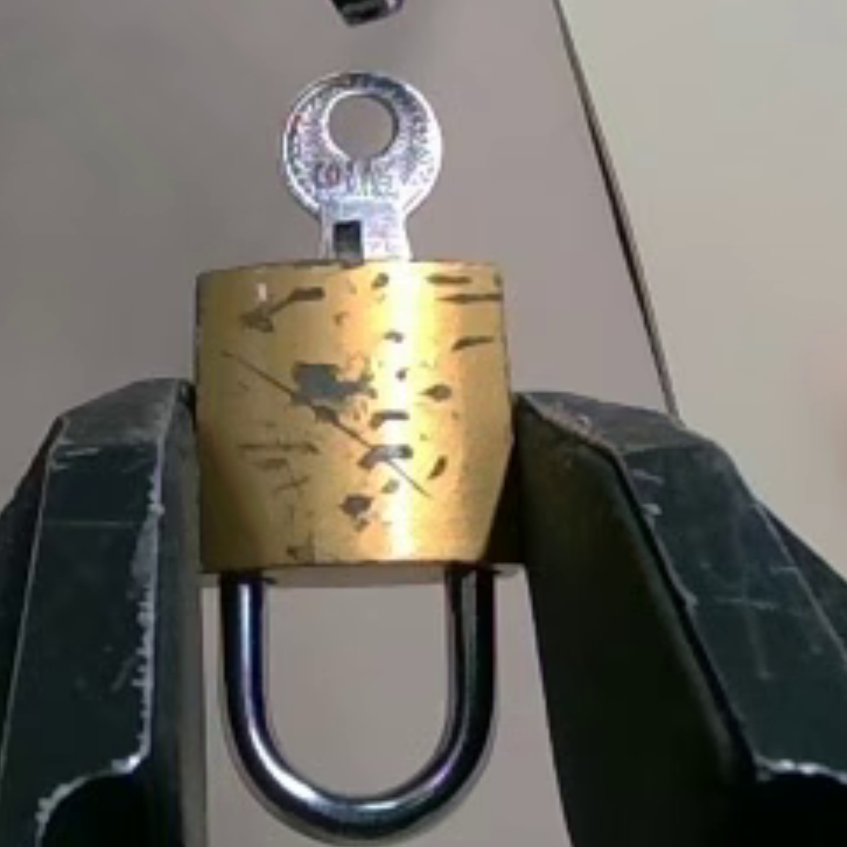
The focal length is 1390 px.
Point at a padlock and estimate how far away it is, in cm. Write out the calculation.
Location: (355, 400)
Endpoints: (201, 458), (509, 458)
Apparent size = 509 - 201 = 308 px
Physical size ~ 2.2 cm
Depth = focal length * physical size / apparent size = 1390 * 2.2 / 308 = 9.9 cm
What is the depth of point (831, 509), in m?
0.281
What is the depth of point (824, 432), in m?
0.290
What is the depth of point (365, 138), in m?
0.113
